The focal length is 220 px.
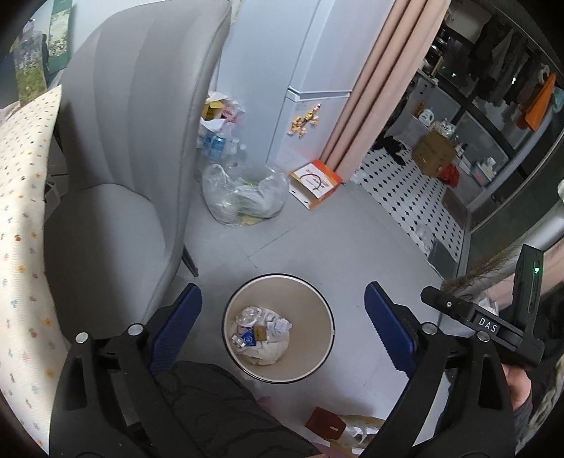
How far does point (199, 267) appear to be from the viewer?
84.0 centimetres

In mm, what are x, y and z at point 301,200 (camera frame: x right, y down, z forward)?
(109, -136, 1176)

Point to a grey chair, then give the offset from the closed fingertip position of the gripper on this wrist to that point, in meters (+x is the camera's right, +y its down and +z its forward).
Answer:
(133, 140), offset (-0.317, -0.217, 0.228)

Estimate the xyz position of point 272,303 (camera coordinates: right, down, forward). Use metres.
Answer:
(-0.027, 0.222, 0.592)

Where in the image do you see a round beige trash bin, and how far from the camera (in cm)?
[317, 299], 47.3 cm

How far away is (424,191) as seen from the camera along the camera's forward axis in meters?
1.73

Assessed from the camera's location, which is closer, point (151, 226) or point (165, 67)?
point (165, 67)

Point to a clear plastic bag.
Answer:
(243, 196)

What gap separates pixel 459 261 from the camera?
1.33 m

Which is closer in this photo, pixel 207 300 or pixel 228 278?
pixel 207 300

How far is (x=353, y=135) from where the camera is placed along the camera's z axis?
106.3 centimetres

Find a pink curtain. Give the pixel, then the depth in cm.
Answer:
(380, 77), 76.9 cm

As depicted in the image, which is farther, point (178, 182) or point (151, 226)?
point (151, 226)

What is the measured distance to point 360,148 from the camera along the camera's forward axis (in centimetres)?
107.4

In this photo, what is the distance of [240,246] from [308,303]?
0.51 m

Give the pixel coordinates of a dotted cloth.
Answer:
[20,211]

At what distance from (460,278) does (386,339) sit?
4.841ft

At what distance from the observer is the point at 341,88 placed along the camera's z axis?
83.0 cm

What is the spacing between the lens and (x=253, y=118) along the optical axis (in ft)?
2.94

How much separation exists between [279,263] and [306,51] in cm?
85.5

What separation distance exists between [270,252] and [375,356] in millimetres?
705

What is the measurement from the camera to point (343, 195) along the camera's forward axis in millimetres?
1312
